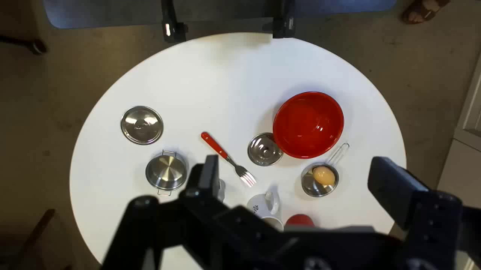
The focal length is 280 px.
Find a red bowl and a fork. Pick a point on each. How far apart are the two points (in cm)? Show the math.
Red bowl: at (308, 125), depth ≈ 68.0 cm
Fork: at (225, 155), depth ≈ 69.7 cm
Gap in the image plane ≈ 21.9 cm
Depth gap = 69.7 − 68.0 = 1.7 cm
Straight-line distance = √(gap in the image plane² + depth gap²) = √(21.9² + 1.7²) = 22.0 cm
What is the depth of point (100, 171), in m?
0.71
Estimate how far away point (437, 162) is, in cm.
166.9
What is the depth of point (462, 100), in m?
1.53
